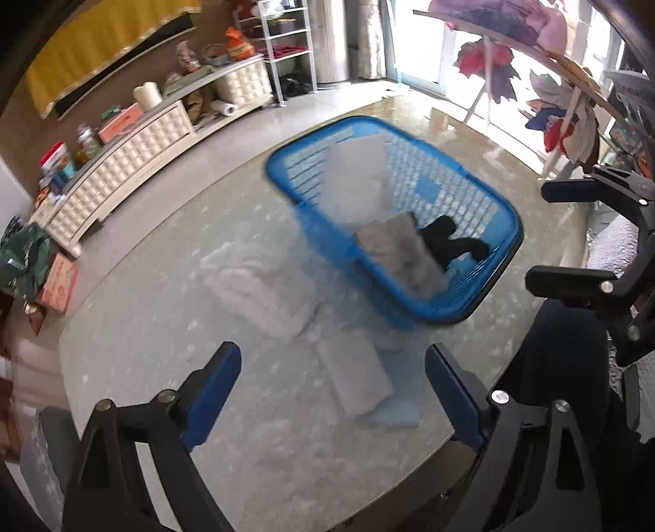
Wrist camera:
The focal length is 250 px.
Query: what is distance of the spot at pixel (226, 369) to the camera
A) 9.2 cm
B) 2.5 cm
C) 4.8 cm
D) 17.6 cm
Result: A
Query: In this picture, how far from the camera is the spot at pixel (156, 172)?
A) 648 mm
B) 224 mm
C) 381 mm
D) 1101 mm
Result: D
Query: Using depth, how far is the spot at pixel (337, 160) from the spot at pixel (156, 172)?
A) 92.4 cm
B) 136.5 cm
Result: B
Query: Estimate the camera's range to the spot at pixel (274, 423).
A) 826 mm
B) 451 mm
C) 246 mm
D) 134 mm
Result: C
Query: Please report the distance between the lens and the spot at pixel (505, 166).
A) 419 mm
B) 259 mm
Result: A
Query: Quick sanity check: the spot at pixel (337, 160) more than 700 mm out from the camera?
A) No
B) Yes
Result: A
